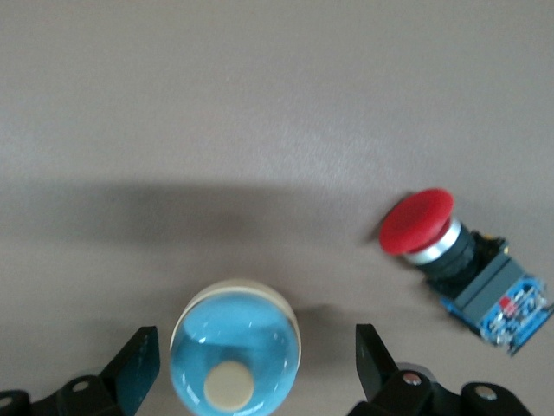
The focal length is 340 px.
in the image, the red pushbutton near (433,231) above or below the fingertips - Above.
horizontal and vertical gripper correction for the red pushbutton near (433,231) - 7.3 centimeters right, 5.4 centimeters up.
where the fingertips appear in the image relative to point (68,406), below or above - Above.
